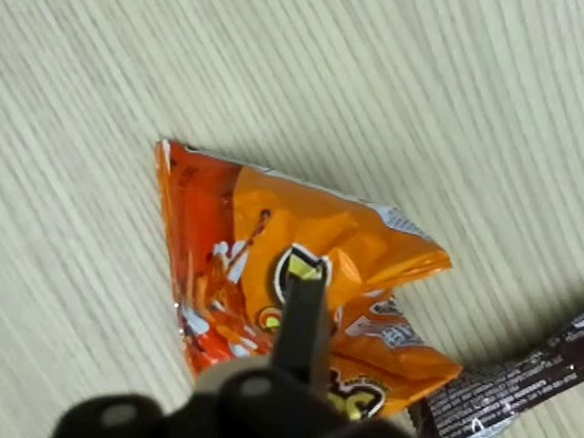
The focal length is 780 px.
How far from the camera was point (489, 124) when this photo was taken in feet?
1.00

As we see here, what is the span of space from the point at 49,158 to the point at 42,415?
0.11 meters

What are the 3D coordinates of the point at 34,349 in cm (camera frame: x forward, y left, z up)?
(32.7, 10.1, -5.2)

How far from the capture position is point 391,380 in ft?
0.85

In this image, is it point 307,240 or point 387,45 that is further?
point 387,45

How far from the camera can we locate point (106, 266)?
0.32 m

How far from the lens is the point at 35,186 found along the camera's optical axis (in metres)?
0.31

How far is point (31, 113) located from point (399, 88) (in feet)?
0.46

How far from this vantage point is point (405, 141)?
0.31 meters

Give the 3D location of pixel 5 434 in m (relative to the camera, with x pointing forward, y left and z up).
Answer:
(0.335, 0.115, -0.088)

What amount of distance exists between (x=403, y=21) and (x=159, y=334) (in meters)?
0.16

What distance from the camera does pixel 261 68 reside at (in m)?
0.30

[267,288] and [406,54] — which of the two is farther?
[406,54]

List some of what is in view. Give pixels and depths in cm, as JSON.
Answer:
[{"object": "slim brown plastic-wrapped snack bar", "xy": [566, 364], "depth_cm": 31.0}]

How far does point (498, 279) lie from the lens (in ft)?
1.04

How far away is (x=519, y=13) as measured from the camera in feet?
0.97

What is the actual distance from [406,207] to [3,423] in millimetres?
186
